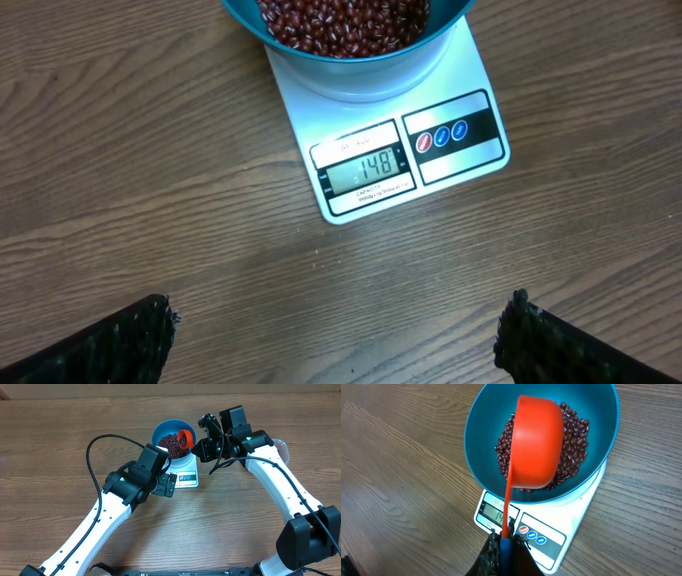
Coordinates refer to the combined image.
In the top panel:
[request] For the tool to point directly at the scale at [462, 80], does it move up or down in the camera picture?
[reply] Up, in the camera frame.
[request] In this wrist-cam shot, is the scale at [462, 80] on the left or the right side of the fingers?
[reply] Right, as far as I can tell.
[request] Along the approach direction, how far must the gripper still advance to reach the scale at [462, 80] (millimetres)?
[reply] Around 201 millimetres forward.
